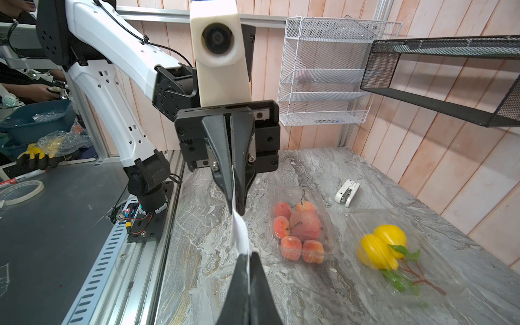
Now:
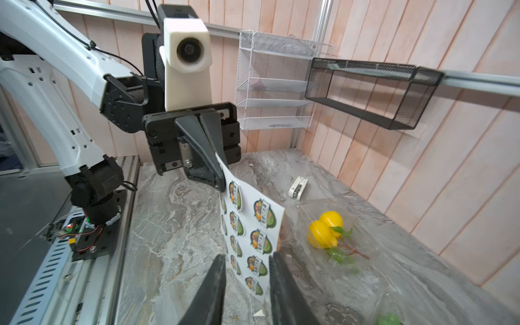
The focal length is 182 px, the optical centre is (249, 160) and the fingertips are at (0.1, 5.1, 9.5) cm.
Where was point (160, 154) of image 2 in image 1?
[190, 151]
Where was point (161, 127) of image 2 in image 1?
[189, 125]
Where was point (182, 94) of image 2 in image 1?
[214, 90]
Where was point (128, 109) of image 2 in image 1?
[177, 100]
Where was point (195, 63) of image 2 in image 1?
[225, 55]
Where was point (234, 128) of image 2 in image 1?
[272, 132]
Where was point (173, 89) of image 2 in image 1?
[205, 85]
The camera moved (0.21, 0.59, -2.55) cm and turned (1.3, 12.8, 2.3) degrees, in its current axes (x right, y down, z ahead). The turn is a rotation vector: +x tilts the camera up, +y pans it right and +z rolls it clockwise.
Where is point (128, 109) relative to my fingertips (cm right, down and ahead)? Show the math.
In image 1: (177, 100)
Lens distortion: small
Corrected for the turn = (177, 100) rotated by (-1.3, -12.8, -2.3) degrees = (123, 101)
Shift in y = 101 - 109 = -8 px, too small to triangulate
Estimated depth ≈ 25.5 cm
Right of the camera ≈ -16.9 cm
Down from the camera ≈ -6.6 cm
From the fingertips = (right, down, depth) - fingertips = (-16.9, -6.6, 25.5) - (0.1, 5.1, 9.5) = (-17.0, -11.7, 16.0) cm
Would the fingertips close on that exact spot? no
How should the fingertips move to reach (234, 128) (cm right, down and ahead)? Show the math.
In image 1: (272, 132)
Lens distortion: small
Corrected for the turn = (272, 132) rotated by (-1.3, -12.8, -2.3) degrees = (230, 136)
Shift in y = 136 - 128 = 8 px, too small to triangulate
Estimated depth ≈ 19.3 cm
Right of the camera ≈ -1.6 cm
Down from the camera ≈ -3.1 cm
From the fingertips = (right, down, depth) - fingertips = (-1.6, -3.1, 19.3) - (0.1, 5.1, 9.5) = (-1.7, -8.2, 9.8) cm
Would the fingertips close on that exact spot? no
